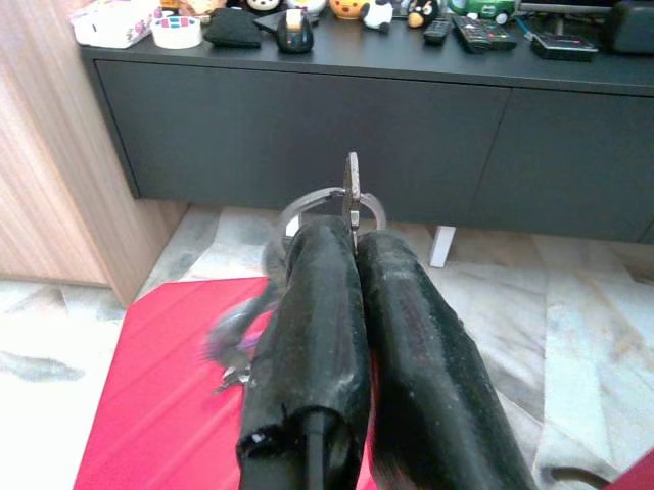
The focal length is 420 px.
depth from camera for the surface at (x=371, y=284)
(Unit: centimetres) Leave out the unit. 7.0
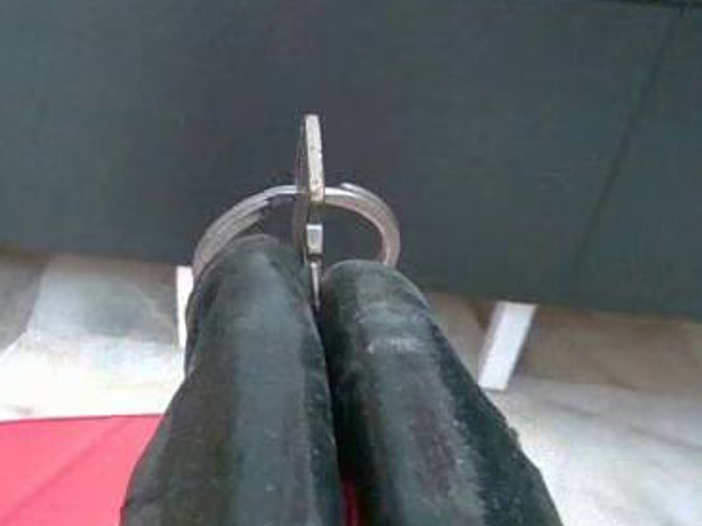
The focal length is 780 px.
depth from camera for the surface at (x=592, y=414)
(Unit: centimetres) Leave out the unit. 102.7
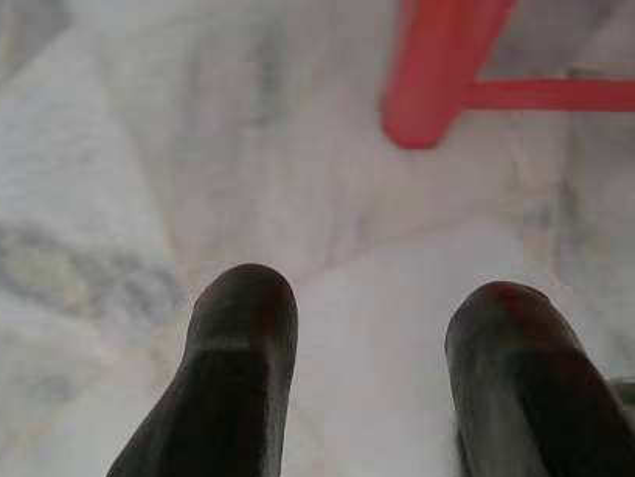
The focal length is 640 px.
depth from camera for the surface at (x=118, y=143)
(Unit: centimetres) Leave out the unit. 69.6
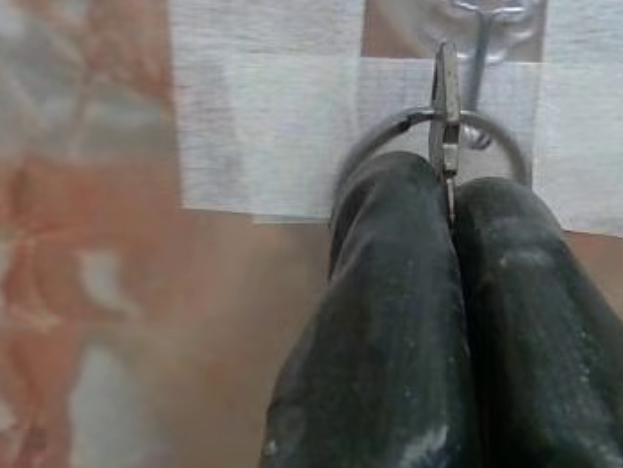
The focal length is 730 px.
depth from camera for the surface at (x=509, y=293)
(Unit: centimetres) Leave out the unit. 6.5
